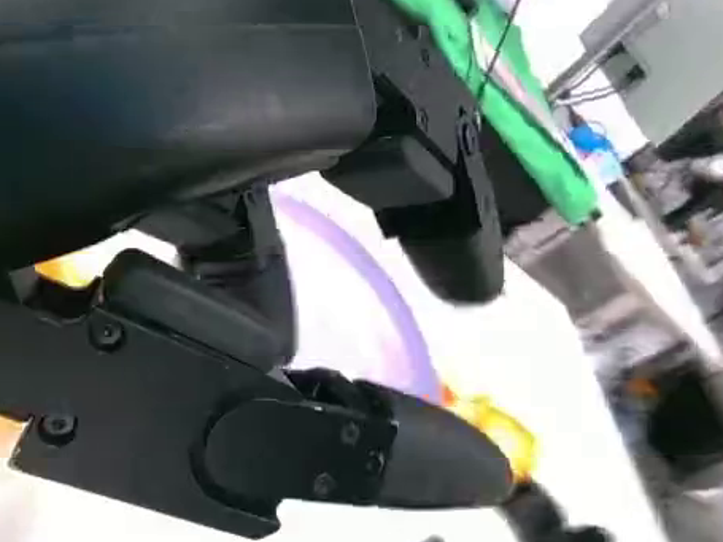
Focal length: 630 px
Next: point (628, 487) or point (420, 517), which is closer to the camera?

point (420, 517)

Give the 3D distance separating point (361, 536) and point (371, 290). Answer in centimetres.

20 centimeters

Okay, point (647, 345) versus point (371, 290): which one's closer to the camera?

point (371, 290)

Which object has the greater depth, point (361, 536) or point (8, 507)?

point (361, 536)

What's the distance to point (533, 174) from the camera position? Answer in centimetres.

97 centimeters

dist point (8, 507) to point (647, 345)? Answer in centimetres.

226 centimeters

